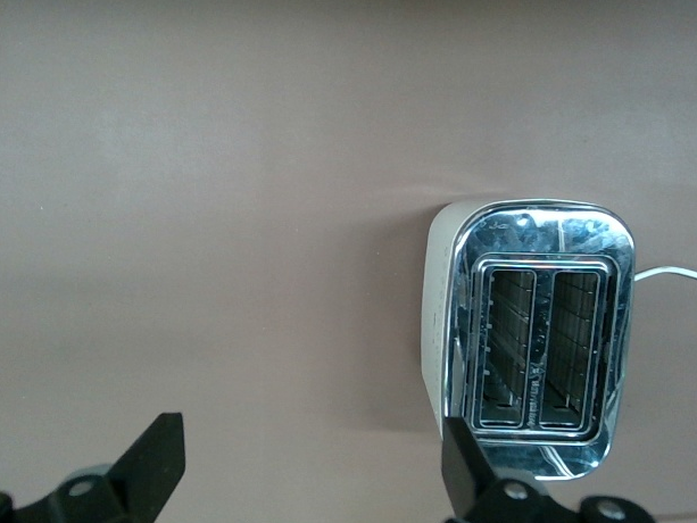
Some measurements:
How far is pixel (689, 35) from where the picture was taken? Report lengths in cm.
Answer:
roughly 49.5 centimetres
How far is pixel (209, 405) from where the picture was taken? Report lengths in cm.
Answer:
roughly 58.3 centimetres
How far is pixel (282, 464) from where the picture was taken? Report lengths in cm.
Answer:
roughly 59.1 centimetres
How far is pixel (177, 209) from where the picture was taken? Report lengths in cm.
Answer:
roughly 54.6 centimetres
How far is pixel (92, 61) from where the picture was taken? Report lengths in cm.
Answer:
roughly 52.5 centimetres
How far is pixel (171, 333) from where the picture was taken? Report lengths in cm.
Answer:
roughly 57.0 centimetres
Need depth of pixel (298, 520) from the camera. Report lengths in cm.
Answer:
roughly 60.2 centimetres
